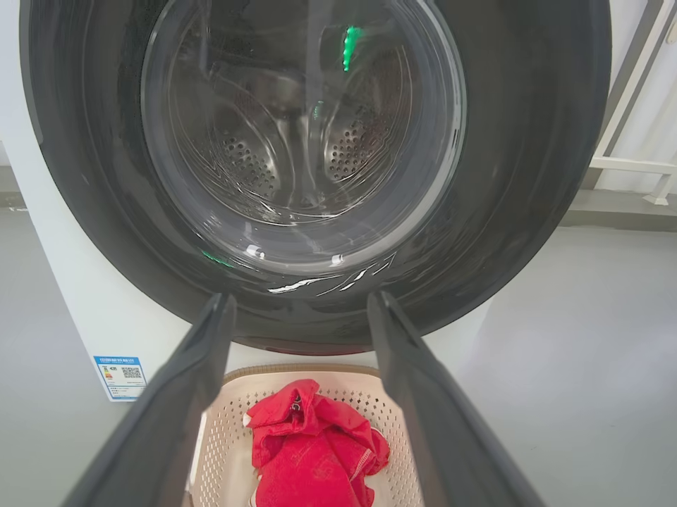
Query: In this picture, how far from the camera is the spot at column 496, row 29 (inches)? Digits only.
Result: 12
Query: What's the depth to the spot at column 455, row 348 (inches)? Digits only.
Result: 23
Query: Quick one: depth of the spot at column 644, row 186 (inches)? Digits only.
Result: 61
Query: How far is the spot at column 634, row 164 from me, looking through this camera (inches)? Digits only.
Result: 59
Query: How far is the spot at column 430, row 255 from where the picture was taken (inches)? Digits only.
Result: 17
